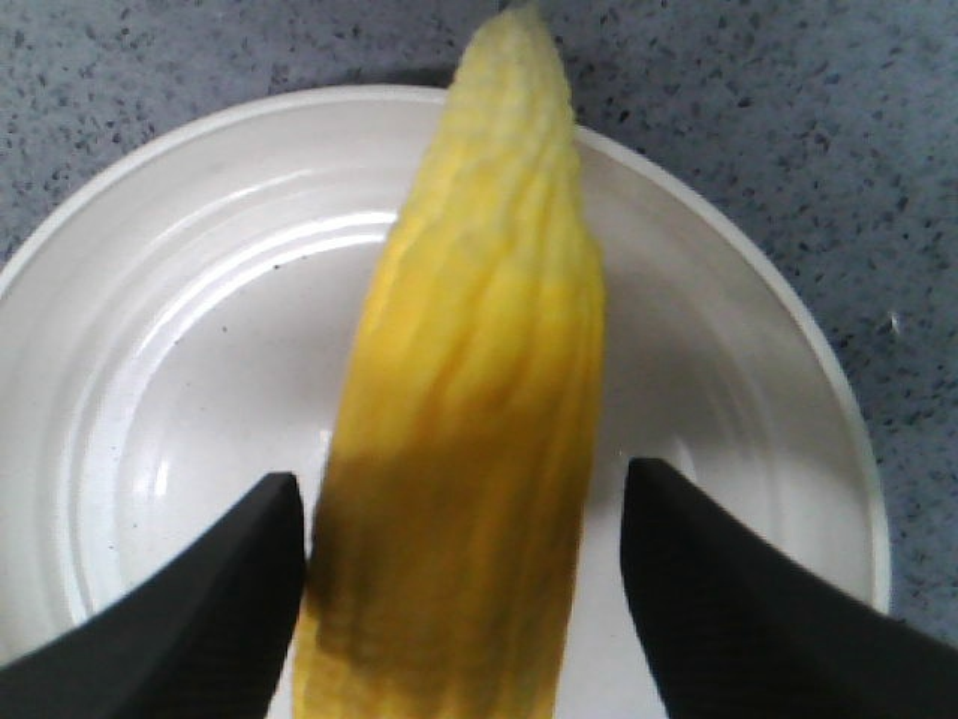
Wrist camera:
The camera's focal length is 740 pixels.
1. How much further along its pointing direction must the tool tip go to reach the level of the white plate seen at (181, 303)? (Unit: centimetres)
About 5.5 centimetres
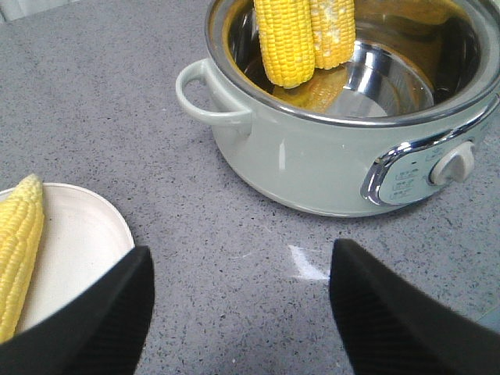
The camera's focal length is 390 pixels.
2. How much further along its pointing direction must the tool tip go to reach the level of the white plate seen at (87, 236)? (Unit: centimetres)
About 20.2 centimetres
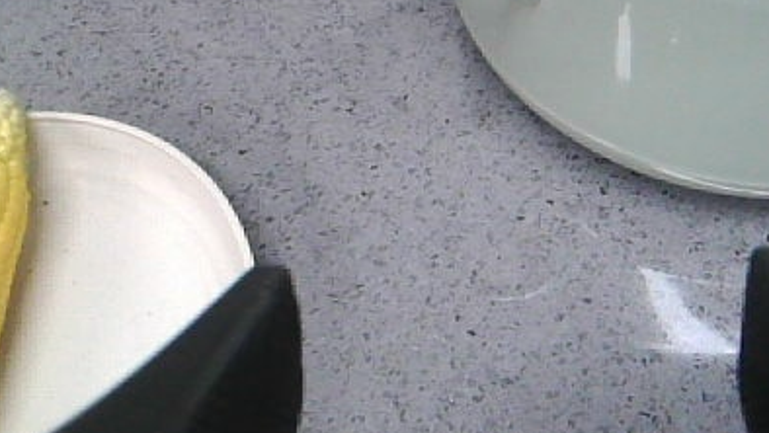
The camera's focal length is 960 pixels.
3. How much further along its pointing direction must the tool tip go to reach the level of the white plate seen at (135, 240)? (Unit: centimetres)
About 20.3 centimetres
